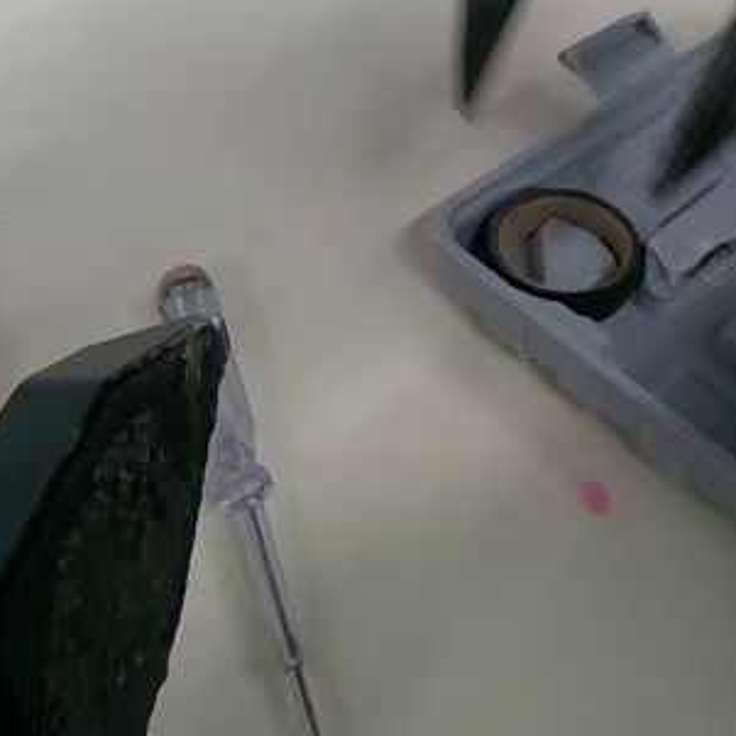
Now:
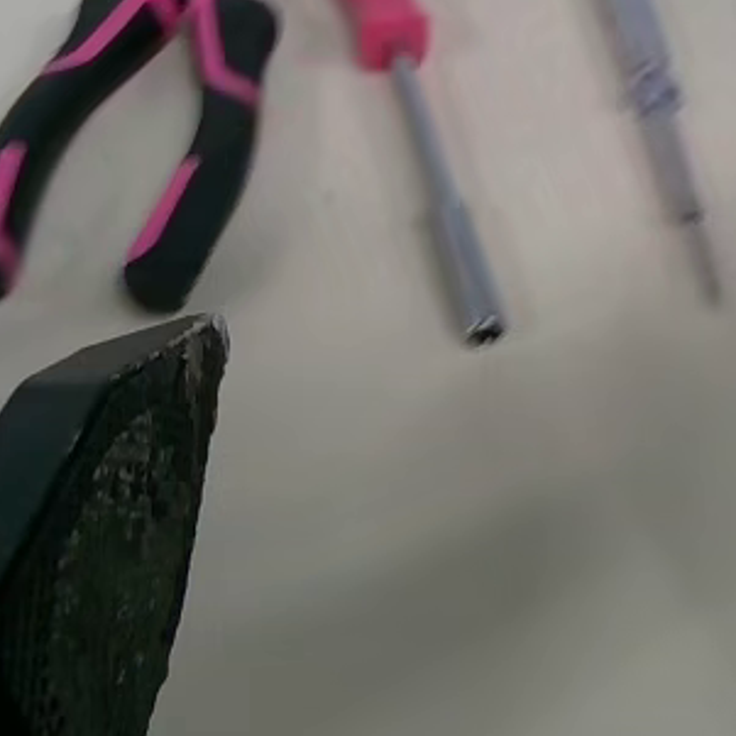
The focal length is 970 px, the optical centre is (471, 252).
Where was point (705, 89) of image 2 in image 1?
[297, 455]
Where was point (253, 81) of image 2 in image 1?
out of view
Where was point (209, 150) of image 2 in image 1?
out of view
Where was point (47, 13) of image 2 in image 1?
out of view
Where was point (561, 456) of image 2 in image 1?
out of view
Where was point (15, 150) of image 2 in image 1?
out of view
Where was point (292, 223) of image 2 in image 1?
out of view
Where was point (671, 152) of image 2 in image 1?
[260, 573]
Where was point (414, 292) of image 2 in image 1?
out of view
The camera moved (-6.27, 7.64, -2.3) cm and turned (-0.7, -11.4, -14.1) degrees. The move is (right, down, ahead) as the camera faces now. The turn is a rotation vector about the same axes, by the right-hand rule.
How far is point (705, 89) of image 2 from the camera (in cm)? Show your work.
Match in image 1: (297, 455)
Lens distortion: small
With the camera's turn undone = (297, 455) rotated by (0.7, 11.4, 14.1) degrees = (449, 415)
Shift in y = 415 - 89 = 326 px
Pixels from centre = 415 - 252 = 163 px
Depth = (focal length · move down - pixels from centre · move ahead) / shift = (970 · 7.64 - 163 · (-2.3)) / 326 = (7410.8 - (-374.9)) / 326 = 7785.7 / 326 = 23.9 cm
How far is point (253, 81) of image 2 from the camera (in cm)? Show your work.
Match in image 1: out of view, so can't triangulate
Depth ≈ 20.8 cm
